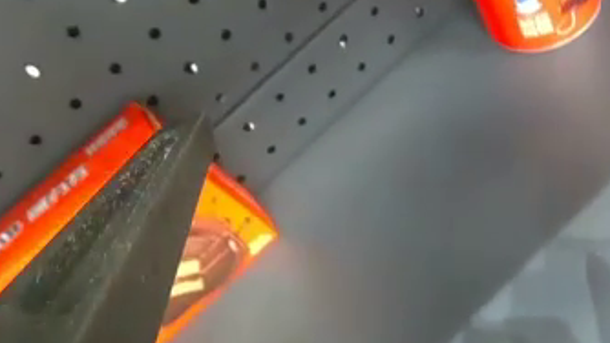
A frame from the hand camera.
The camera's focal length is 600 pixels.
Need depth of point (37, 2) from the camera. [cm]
Close to 26.5 centimetres.

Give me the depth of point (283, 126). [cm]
It's roughly 35.6 centimetres from the lens.

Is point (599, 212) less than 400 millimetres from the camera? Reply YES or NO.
YES

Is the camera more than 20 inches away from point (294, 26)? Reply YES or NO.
NO

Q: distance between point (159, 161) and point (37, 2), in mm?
Roughly 188 millimetres.

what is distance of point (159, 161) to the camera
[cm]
Roughly 11.2 centimetres from the viewpoint.

